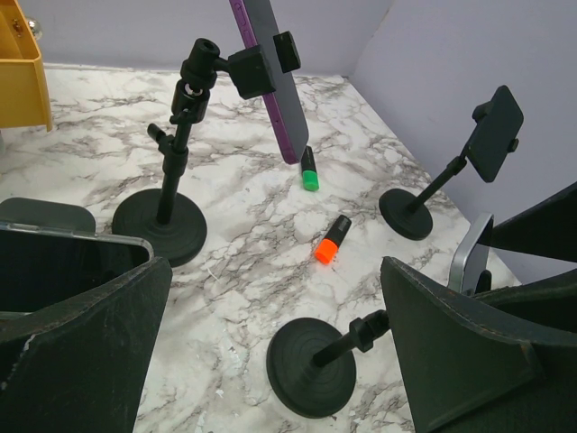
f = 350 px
Question: the depth at the spot at pixel column 143, row 390 (cm)? Number only.
Answer: 33.7

Question: Depth of the spot at pixel column 334, row 343 from the viewer (cm)? Number only.
Answer: 36.2

Question: I want to know how far the spot at pixel column 114, row 15 is from the camera. Measure in cm. Number only.
Answer: 53.8

